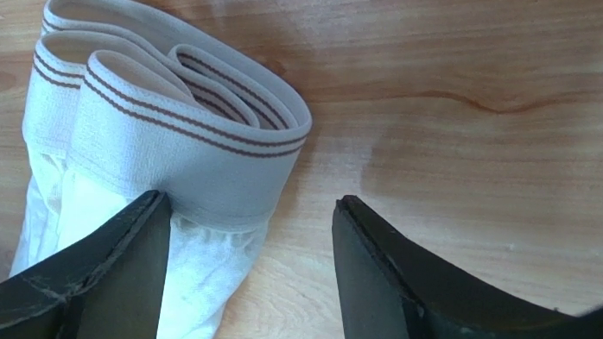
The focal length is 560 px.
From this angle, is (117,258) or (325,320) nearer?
(117,258)

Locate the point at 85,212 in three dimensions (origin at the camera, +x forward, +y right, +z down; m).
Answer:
(0.152, -0.061, 0.012)

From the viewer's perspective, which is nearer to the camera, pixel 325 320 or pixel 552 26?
pixel 552 26

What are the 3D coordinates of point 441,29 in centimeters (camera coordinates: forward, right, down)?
(13.0, 3.2, -3.2)

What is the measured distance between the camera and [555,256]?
14.6 centimetres

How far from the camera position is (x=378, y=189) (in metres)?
0.158

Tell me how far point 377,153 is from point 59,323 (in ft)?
0.335

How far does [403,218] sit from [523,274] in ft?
0.110

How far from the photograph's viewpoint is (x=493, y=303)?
0.077 metres

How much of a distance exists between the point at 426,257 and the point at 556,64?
5.7cm

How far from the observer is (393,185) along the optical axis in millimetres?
155

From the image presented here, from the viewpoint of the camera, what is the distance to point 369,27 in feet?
0.450

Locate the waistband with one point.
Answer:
(174, 122)

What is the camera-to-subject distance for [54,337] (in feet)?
0.214

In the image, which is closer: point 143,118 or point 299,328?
point 143,118

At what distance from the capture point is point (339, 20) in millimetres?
139

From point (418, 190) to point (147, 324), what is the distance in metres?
0.078

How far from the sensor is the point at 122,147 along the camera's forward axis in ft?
0.450
